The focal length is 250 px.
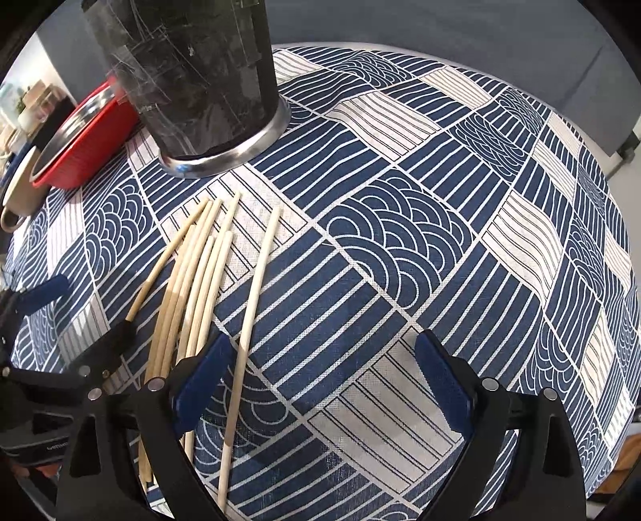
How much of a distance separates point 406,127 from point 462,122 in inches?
2.83

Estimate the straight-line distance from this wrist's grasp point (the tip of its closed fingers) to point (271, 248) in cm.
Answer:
5.4

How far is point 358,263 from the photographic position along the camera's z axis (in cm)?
13.0

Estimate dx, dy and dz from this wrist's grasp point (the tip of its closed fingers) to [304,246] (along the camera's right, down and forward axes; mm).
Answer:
(-9, -48, 4)

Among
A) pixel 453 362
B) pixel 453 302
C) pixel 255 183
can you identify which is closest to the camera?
pixel 453 362

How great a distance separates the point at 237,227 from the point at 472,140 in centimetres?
20.6

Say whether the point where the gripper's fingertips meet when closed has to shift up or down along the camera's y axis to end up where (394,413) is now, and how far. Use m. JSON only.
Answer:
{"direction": "down", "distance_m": 0.036}

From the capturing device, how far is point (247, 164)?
155mm

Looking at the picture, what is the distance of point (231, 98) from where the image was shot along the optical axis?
11.3 cm

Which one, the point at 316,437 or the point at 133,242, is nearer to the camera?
the point at 316,437

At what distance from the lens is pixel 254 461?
9.5cm

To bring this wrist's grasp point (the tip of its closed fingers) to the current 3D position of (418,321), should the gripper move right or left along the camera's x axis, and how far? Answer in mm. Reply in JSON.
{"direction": "right", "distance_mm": 50}

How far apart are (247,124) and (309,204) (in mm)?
71

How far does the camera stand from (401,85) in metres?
0.193

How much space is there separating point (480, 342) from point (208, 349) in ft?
0.457

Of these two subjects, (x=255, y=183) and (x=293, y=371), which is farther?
(x=255, y=183)

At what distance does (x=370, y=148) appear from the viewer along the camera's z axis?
0.158 m

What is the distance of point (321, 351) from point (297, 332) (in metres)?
0.015

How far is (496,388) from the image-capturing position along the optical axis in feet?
0.202

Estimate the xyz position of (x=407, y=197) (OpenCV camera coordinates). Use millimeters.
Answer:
(55, -44, 144)

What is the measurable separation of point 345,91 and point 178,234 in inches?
7.33

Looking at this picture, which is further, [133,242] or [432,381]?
[133,242]

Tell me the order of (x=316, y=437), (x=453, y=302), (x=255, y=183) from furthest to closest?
1. (x=255, y=183)
2. (x=453, y=302)
3. (x=316, y=437)

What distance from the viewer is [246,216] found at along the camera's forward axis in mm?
141

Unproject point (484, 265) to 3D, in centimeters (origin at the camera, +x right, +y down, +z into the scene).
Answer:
(10.2, -0.1, 12.8)

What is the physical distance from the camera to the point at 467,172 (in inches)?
5.99

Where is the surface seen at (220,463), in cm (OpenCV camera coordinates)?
(-5.4, 10.7, 9.4)
